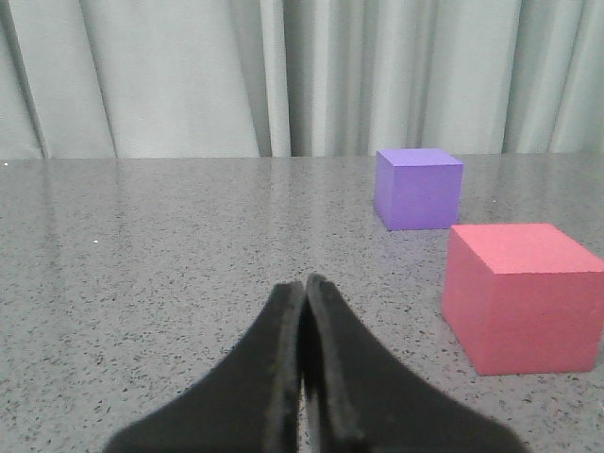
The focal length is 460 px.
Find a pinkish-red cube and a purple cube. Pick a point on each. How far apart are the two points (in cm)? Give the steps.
Pinkish-red cube: pixel (523, 297), depth ~ 22.3 cm
Purple cube: pixel (418, 181), depth ~ 39.5 cm
Difference across the image ~ 6.5 cm
Depth difference = 39.5 - 22.3 = 17.2 cm
Total distance = sqrt(difference across the image**2 + depth difference**2) = sqrt(6.5**2 + 17.2**2) = 18.4 cm
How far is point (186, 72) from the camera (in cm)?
61.9
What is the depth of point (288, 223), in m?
0.429
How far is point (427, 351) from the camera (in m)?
0.255
